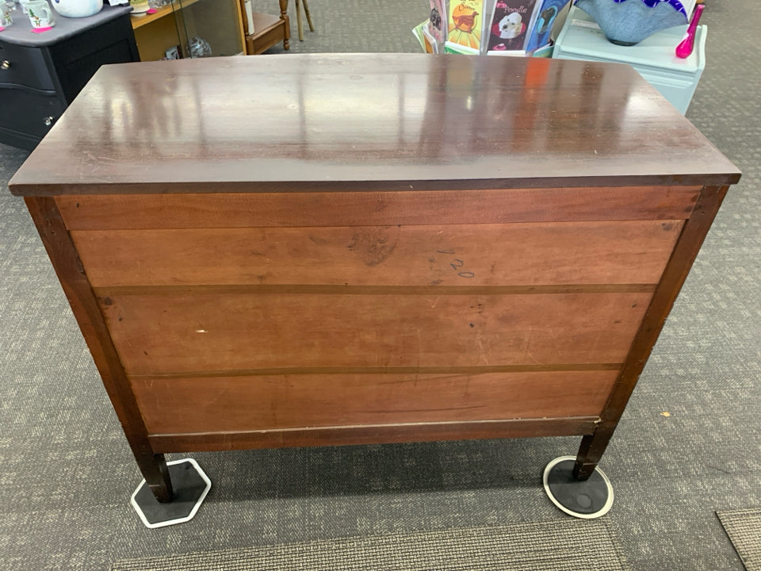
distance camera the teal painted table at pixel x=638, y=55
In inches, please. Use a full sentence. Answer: The camera sees the teal painted table at pixel x=638, y=55 at a depth of 95.6 inches.
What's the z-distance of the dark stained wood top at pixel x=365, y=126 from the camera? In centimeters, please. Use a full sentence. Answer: Looking through the camera, the dark stained wood top at pixel x=365, y=126 is about 125.3 centimeters away.
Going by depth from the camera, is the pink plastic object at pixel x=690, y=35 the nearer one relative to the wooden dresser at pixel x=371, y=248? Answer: No.
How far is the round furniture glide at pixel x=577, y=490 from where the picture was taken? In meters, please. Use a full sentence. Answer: Along the camera's viewing axis, the round furniture glide at pixel x=577, y=490 is 1.639 meters out.
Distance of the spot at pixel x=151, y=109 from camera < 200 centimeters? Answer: Yes.
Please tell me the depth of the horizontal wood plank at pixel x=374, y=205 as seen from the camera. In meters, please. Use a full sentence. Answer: The range from the camera to the horizontal wood plank at pixel x=374, y=205 is 1.154 meters.
